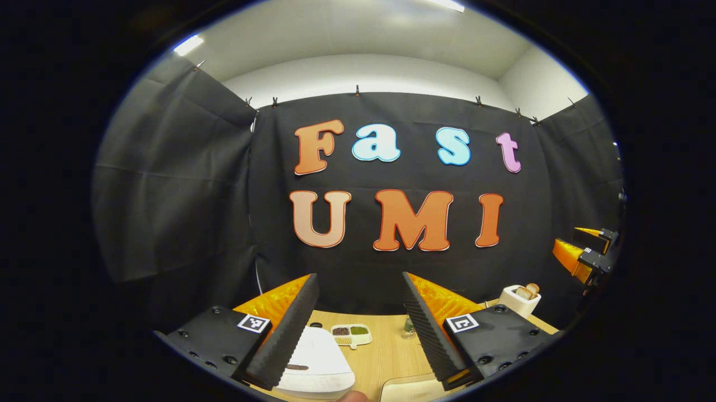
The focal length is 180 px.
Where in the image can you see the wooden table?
(386, 352)

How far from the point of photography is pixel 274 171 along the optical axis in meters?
0.950

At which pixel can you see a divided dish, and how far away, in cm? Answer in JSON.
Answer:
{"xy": [351, 334], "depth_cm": 54.3}

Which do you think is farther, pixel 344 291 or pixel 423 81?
pixel 423 81

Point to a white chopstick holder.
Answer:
(520, 301)

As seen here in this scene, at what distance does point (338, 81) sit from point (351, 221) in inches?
42.24

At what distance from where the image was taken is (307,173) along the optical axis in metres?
0.903

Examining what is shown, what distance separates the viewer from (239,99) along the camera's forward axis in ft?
2.469

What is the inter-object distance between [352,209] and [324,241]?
231 mm

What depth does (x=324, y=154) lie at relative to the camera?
0.903m

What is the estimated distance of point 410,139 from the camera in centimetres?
82.0

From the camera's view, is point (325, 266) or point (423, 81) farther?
point (423, 81)

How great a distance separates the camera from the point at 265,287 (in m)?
0.930

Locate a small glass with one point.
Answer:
[409, 329]

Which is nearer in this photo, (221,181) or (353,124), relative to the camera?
(221,181)

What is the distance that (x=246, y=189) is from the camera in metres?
0.927

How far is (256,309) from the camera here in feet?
0.236

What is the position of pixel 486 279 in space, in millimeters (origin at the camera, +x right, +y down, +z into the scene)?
(607, 414, 605)

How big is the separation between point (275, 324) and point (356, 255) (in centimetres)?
80.3

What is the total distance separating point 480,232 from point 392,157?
58.9 centimetres

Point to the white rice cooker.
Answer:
(316, 363)

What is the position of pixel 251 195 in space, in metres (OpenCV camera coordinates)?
(-0.643, -0.045, 0.938)
